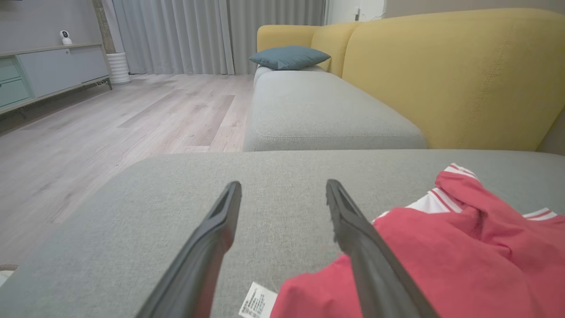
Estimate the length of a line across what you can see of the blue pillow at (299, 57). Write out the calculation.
Real size ≈ 67.2 cm
Opposite edges: (249, 57), (330, 57)
Apparent size = 330 − 249 = 81 px
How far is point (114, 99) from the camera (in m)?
2.130
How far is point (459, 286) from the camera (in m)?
0.173
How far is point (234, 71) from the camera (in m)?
3.513
